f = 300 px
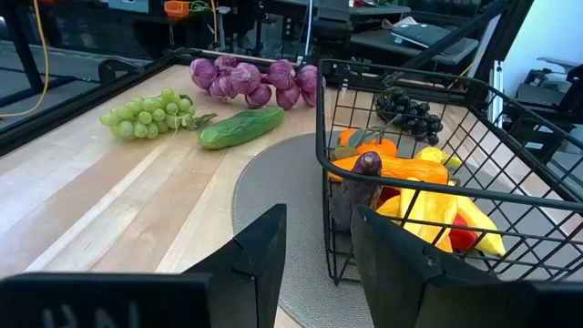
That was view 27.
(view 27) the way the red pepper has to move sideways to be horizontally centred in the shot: left.
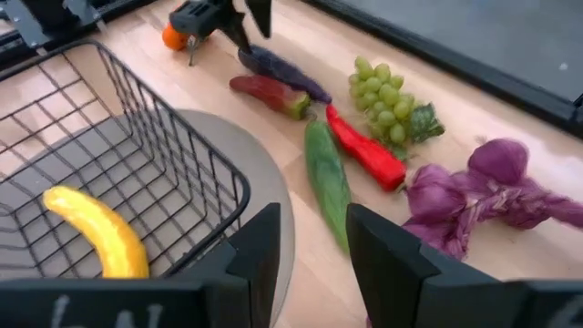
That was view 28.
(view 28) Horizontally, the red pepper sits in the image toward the right.
